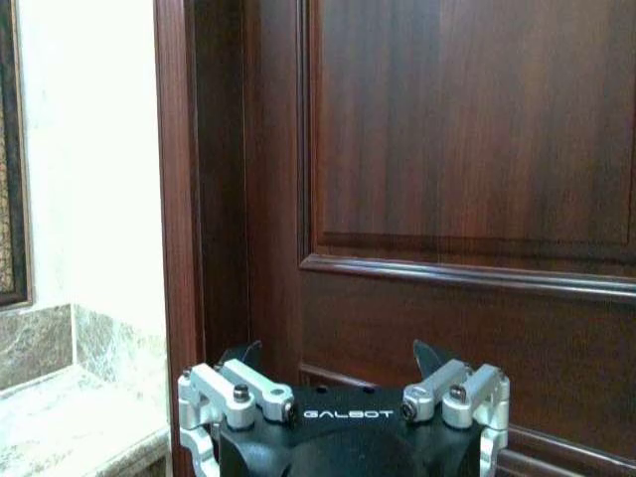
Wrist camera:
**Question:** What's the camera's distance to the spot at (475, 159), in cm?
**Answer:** It's about 38 cm away.

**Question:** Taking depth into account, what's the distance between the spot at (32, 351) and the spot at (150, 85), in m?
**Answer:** roughly 0.48 m

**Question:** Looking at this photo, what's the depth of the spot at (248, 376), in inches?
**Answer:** The depth is 5 in.

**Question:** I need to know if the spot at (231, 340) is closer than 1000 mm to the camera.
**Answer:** yep

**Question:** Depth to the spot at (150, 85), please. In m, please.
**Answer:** The camera is 0.56 m from the spot at (150, 85).

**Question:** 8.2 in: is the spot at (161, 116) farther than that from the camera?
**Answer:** yep

